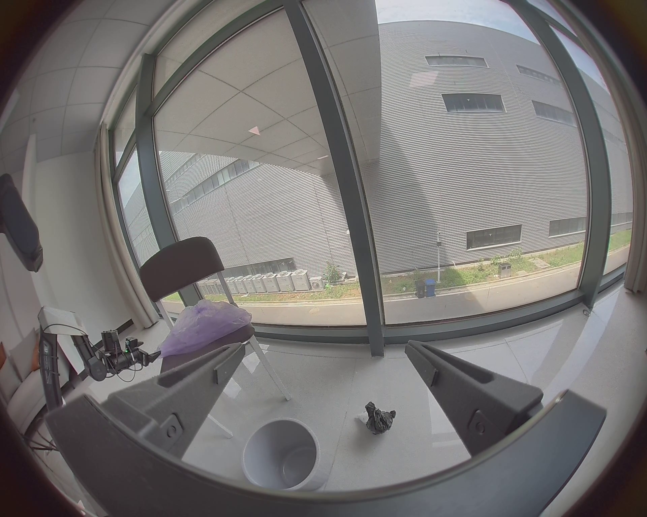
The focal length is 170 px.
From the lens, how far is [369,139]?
0.60 metres

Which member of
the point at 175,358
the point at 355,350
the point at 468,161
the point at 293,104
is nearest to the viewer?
the point at 175,358

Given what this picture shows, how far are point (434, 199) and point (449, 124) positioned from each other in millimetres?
310

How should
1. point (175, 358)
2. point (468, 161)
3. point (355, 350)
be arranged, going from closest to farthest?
point (175, 358) → point (468, 161) → point (355, 350)

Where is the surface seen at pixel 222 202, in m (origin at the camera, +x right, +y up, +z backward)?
(-0.604, 0.341, -0.946)

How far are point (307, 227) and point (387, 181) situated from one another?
1.383 ft

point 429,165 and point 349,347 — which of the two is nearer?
point 429,165

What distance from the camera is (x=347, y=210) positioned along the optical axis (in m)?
0.59

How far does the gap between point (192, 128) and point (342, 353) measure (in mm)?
1666

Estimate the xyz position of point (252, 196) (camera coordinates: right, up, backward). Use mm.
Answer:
(-378, 334, -871)

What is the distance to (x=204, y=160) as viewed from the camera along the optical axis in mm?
879

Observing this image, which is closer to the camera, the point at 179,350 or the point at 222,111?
the point at 179,350

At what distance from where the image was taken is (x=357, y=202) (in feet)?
1.85

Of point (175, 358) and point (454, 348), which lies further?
point (454, 348)

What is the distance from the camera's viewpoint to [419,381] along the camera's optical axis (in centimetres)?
57.9

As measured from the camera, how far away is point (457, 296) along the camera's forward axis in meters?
0.70

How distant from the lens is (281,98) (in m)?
0.63

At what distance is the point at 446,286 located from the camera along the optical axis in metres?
0.71

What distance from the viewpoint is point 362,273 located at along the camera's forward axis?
649mm

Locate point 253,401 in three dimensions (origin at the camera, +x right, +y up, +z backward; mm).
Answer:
(-339, -699, -673)

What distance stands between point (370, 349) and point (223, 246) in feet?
3.53

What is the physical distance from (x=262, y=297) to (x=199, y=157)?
1.02m

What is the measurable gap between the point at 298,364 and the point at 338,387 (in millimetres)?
275
